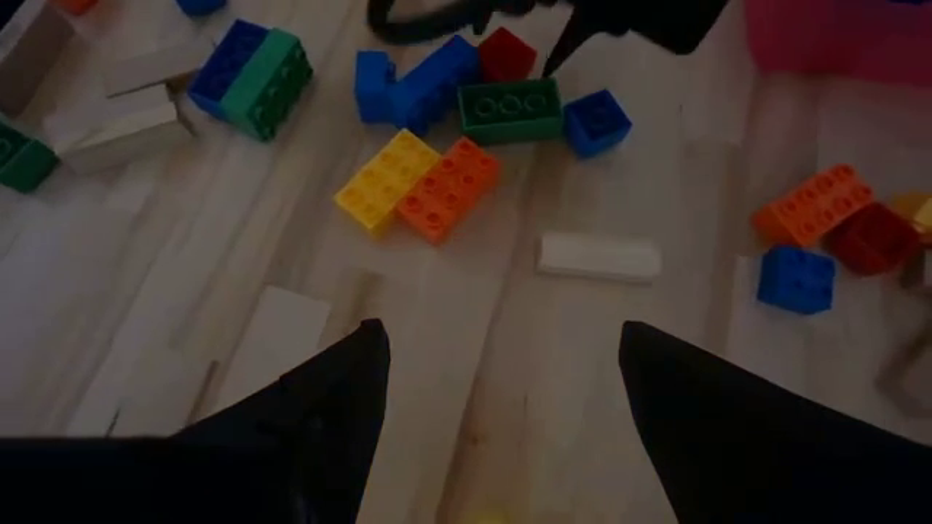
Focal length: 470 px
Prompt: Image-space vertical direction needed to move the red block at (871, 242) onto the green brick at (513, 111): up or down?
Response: up

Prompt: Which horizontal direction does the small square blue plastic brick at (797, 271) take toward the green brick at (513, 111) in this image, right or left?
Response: left

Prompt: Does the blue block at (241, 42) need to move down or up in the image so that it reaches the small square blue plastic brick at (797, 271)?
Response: down

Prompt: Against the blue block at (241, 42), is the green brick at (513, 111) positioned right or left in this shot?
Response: right

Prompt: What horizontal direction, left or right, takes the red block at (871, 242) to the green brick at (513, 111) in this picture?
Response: left

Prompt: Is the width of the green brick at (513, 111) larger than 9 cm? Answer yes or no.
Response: no

